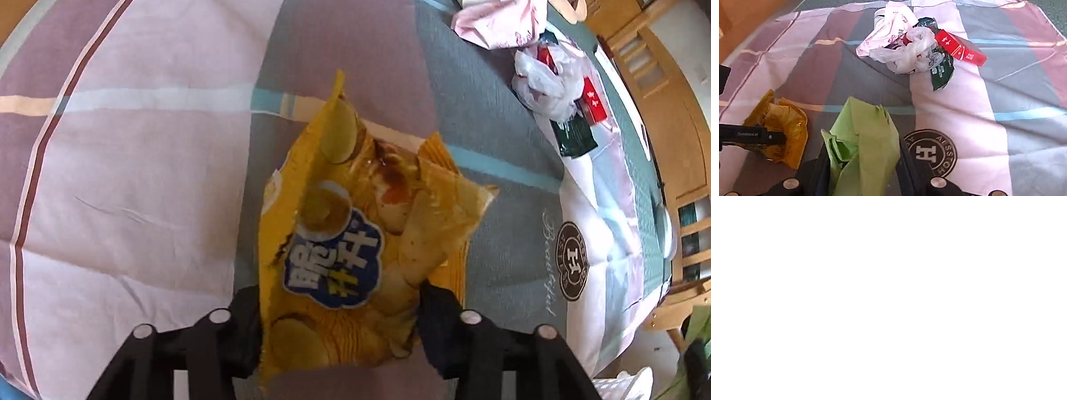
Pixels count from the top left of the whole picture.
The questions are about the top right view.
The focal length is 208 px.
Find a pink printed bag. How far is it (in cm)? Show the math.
Location: (889, 28)
Endpoints: (855, 49), (910, 8)
Apparent span = √((910 − 855)² + (49 − 8)²) = 69 px
Physical span ≈ 14.3 cm
Depth = focal length × physical span / apparent span = 208 × 14.3 / 69 = 43.1 cm
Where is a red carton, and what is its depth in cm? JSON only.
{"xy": [960, 47], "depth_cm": 30.9}
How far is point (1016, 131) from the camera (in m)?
0.241
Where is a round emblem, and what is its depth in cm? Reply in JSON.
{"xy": [931, 153], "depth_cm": 25.9}
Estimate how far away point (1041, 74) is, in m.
0.296
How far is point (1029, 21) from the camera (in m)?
0.417
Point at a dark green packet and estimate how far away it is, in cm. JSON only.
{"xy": [941, 72], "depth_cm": 34.2}
